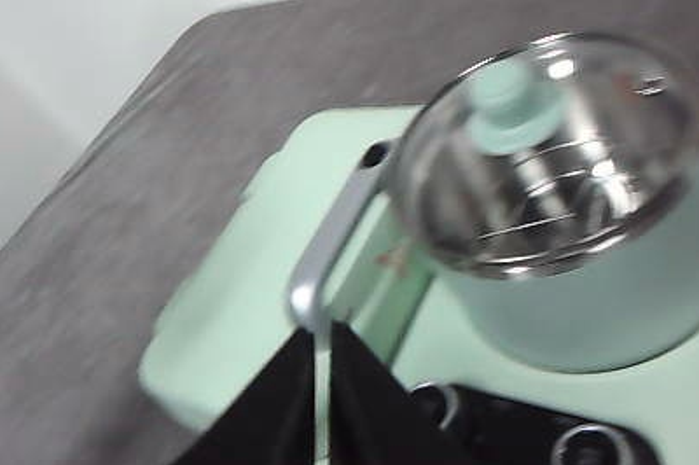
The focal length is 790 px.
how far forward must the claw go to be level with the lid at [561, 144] ~0.255 m.
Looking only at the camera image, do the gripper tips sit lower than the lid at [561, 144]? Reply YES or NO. YES.
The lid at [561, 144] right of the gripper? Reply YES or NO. YES.
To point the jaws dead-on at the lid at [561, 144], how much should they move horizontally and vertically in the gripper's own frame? 0.118 m to the right, 0.057 m down.
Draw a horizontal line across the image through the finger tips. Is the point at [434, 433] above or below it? Below.
